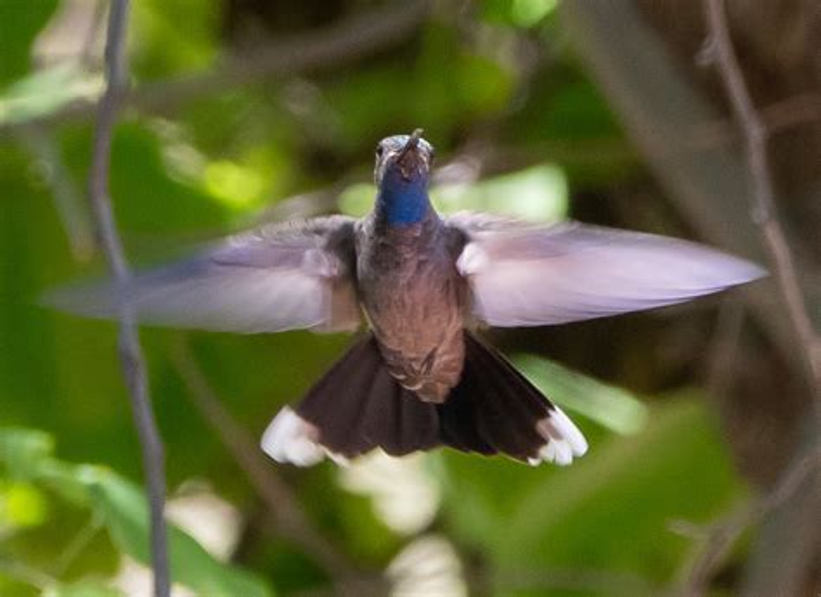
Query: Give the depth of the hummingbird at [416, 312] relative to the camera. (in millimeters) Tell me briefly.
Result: In this image, the depth of the hummingbird at [416, 312] is roughly 621 mm.
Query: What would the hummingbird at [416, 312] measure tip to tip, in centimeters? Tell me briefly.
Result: The length of the hummingbird at [416, 312] is about 17.5 cm.
